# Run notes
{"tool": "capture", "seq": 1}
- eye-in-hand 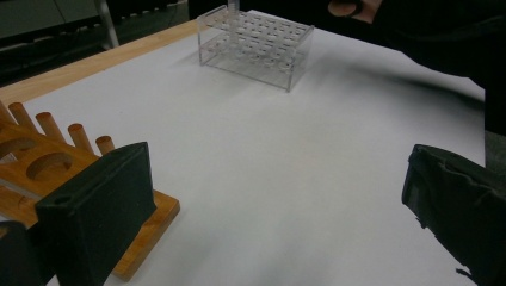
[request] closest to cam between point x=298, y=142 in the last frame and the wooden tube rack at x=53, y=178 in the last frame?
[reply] The wooden tube rack at x=53, y=178 in the last frame.
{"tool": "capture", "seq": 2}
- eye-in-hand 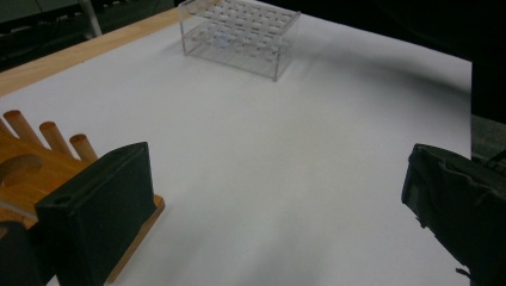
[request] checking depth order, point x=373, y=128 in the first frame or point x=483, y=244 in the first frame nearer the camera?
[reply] Point x=483, y=244 in the first frame.
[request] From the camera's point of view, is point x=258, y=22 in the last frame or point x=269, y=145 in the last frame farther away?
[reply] Point x=258, y=22 in the last frame.
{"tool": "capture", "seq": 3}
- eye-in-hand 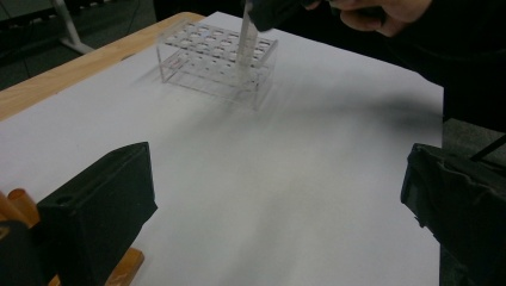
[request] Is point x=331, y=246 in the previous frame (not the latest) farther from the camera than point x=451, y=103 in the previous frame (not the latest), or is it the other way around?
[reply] Point x=451, y=103 in the previous frame (not the latest).
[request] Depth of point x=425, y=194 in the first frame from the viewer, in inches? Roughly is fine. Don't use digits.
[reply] Three inches.
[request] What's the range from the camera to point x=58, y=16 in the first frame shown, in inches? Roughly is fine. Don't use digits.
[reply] Fifty-six inches.
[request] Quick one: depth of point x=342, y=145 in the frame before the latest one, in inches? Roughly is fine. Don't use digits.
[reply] Eleven inches.
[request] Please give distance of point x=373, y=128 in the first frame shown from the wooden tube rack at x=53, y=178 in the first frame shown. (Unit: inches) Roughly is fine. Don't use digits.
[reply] Thirteen inches.
